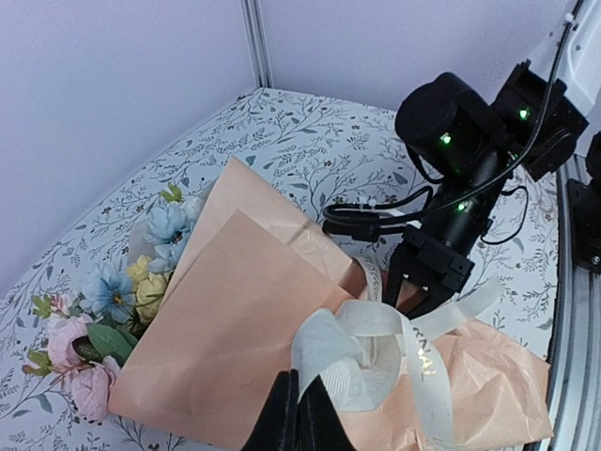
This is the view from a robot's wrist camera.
Q1. Is pixel 545,303 set back farther from the camera than pixel 176,316? (yes/no)
A1. yes

Q2. Tell me the distance between pixel 106,355 and pixel 110,132. Tell me briefly.
A2. Just about 433 millimeters.

Q3. Would you say pixel 364,298 sits under 500 millimeters away from the camera? (yes/no)
A3. yes

